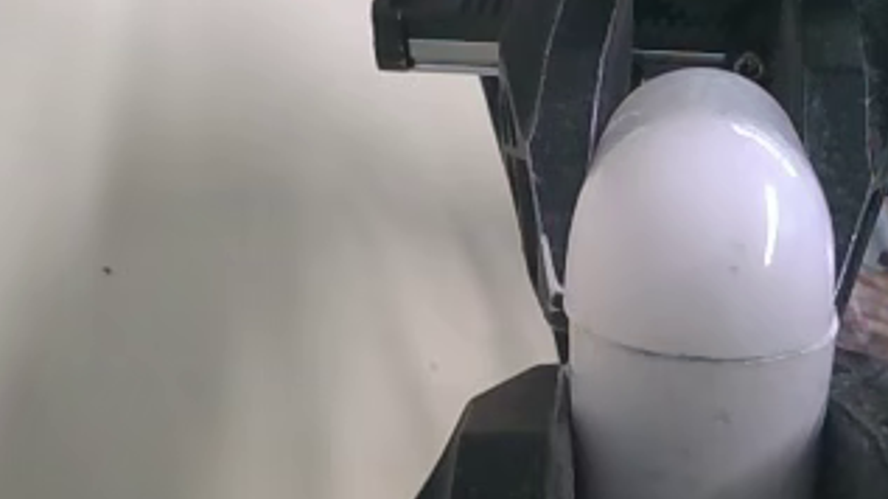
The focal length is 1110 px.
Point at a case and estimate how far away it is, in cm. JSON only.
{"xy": [701, 374], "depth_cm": 8.1}
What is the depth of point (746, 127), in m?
0.087
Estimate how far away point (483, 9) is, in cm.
17.5
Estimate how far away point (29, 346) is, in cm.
21.3
